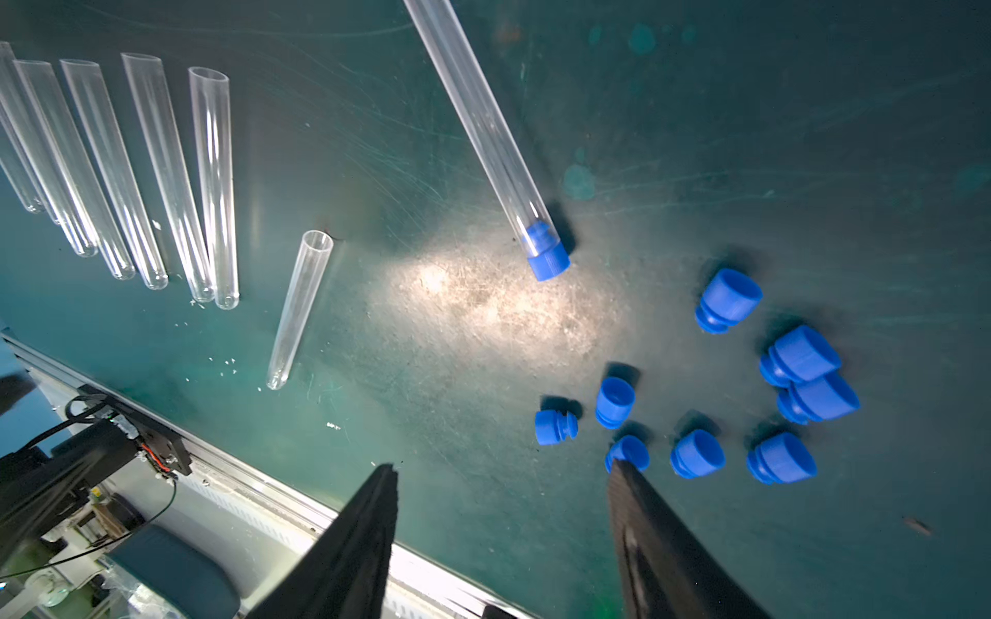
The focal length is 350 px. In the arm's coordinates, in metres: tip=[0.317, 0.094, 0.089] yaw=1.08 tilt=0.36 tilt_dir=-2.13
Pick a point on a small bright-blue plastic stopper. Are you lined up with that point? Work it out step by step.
Small bright-blue plastic stopper: at (617, 396)
Spot straight below the gripper: (560, 329)
Offset right in the image ≈ 0.030 m
Offset up in the image ≈ -0.022 m
Image right, in the arm's axes = (cos(yaw), sin(yaw)) = (cos(1.08), sin(1.08)) = (0.471, 0.882)
Image up, in the arm's axes = (-sin(yaw), cos(yaw)) = (-0.882, 0.471)
Move = offset right · image right + offset up · image up = 0.030 · (0.471, 0.882) + (-0.022) · (-0.882, 0.471) = (0.034, 0.016) m
Target = tip + move = (0.317, 0.094) + (0.034, 0.016) = (0.351, 0.110) m
Distance to move = √(0.034² + 0.016²) = 0.038 m
Lined up (within 0.02 m)? 0.038 ≥ 0.02, so no
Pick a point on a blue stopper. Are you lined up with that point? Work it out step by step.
Blue stopper: at (731, 297)
Spot straight below the gripper: (560, 329)
Offset right in the image ≈ 0.060 m
Offset up in the image ≈ 0.033 m
Image right, in the arm's axes = (cos(yaw), sin(yaw)) = (cos(1.08), sin(1.08)) = (0.471, 0.882)
Image up, in the arm's axes = (-sin(yaw), cos(yaw)) = (-0.882, 0.471)
Move = offset right · image right + offset up · image up = 0.060 · (0.471, 0.882) + 0.033 · (-0.882, 0.471) = (-0.001, 0.068) m
Target = tip + move = (0.317, 0.094) + (-0.001, 0.068) = (0.316, 0.162) m
Distance to move = √((-0.001)² + 0.068²) = 0.068 m
Lined up (within 0.02 m)? 0.068 ≥ 0.02, so no
